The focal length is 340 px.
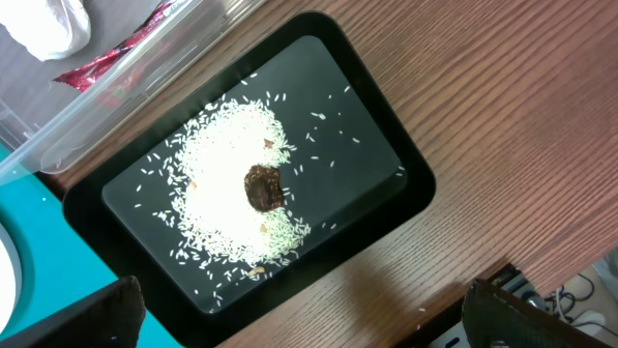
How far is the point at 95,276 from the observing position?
0.323 metres

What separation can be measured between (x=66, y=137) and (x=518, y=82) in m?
0.380

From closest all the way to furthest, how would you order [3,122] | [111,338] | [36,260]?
[111,338]
[3,122]
[36,260]

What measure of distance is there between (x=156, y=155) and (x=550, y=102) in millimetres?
367

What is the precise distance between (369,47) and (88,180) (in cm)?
27.1

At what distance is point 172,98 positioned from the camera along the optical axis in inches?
11.60

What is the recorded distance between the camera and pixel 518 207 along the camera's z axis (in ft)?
1.102

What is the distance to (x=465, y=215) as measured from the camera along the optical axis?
0.335 metres

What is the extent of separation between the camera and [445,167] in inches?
12.72

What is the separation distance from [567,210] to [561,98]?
11.2cm

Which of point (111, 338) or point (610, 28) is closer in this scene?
point (111, 338)

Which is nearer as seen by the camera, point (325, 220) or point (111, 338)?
point (111, 338)

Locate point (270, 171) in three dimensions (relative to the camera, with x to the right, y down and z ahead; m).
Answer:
(-0.035, -0.002, 0.308)

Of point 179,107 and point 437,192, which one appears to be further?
point 437,192

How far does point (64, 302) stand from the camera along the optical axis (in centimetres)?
32.7

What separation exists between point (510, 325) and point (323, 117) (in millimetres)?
246

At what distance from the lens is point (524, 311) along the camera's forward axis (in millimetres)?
73

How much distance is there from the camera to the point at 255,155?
12.02 inches

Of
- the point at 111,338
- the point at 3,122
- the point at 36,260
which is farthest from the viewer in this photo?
the point at 36,260

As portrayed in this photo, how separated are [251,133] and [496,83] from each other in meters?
0.228

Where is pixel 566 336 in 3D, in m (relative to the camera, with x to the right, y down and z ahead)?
(0.048, 0.030, 0.063)

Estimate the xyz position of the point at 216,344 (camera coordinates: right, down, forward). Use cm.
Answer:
(-8.3, 15.4, 30.1)

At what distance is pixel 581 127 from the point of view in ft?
1.057
